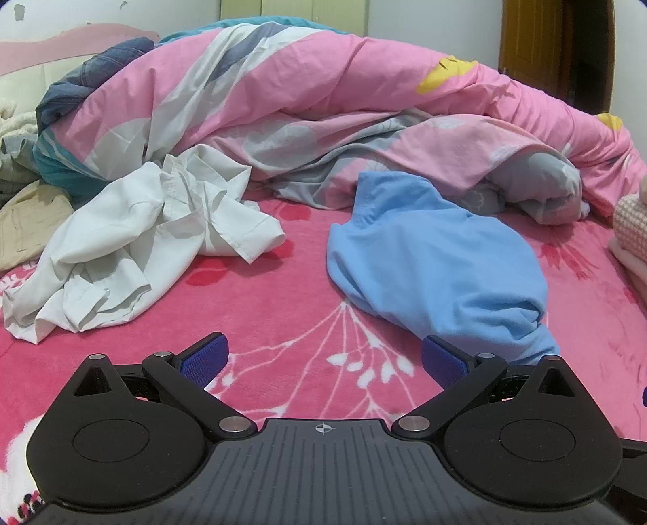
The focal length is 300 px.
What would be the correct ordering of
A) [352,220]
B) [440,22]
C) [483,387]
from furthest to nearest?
[440,22]
[352,220]
[483,387]

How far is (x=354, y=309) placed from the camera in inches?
10.52

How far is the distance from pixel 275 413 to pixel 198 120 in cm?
39.3

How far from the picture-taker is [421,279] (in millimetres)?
224

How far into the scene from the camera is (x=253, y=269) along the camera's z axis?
12.22 inches

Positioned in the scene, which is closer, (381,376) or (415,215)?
(381,376)

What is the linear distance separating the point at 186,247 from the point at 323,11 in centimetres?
216.1

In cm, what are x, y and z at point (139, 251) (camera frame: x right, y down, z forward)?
(-19.3, -1.4, 27.1)

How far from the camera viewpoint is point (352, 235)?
0.333 metres

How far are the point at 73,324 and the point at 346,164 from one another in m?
0.392

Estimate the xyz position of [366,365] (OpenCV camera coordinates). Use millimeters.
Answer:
(31, 74, 213)

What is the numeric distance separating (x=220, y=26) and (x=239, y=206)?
1.488ft

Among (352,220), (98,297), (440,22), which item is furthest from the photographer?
(440,22)

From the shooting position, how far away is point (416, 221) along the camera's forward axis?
0.289 meters

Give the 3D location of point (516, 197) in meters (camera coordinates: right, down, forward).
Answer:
(0.321, -0.113, 0.424)

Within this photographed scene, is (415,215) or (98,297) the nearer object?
(98,297)

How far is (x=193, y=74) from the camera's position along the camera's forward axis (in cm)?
33.8

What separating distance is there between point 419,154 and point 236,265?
0.292 metres

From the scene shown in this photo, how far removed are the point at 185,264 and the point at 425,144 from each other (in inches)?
14.03

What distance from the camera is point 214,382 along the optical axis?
0.189 metres

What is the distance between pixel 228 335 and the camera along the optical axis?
0.228m

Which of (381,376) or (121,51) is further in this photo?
(121,51)

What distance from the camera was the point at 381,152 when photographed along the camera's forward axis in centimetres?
40.2
